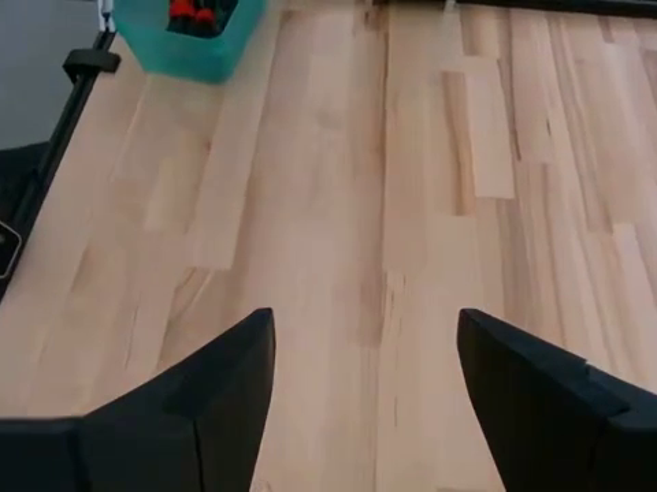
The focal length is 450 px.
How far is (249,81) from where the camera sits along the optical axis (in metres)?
0.52

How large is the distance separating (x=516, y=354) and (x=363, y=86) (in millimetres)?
485

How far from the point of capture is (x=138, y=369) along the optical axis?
1.204ft

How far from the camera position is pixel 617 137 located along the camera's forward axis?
19.57 inches

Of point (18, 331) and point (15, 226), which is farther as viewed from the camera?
point (15, 226)

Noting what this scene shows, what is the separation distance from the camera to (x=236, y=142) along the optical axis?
475mm

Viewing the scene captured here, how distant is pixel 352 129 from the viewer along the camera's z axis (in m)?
0.49

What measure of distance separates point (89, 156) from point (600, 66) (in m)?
0.61

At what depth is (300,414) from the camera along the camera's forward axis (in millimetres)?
355

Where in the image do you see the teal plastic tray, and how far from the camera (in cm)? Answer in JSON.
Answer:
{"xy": [190, 43], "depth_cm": 45.8}

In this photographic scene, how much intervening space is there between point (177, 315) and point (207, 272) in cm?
4.6

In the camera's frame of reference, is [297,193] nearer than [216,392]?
No

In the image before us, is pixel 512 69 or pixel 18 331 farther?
pixel 512 69

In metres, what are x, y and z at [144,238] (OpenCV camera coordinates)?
(-0.175, -0.007, 0.421)

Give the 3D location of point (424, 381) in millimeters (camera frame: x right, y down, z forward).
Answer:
(81, 115, 370)

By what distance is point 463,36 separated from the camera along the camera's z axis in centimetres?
56.4

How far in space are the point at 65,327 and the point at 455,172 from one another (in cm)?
40.0

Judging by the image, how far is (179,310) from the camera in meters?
0.39
